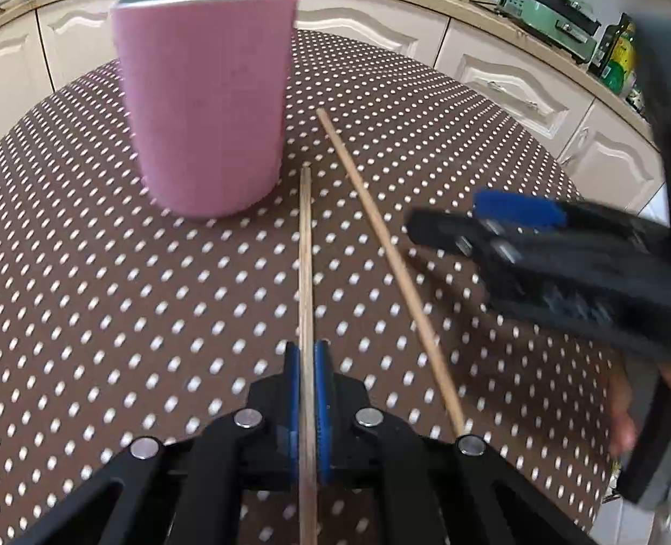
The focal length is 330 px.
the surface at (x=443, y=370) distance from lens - 5.9 in.
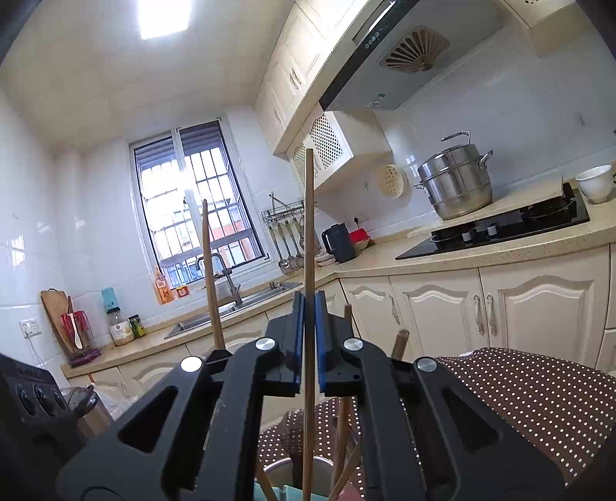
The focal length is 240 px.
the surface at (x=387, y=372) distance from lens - 2.5 in.
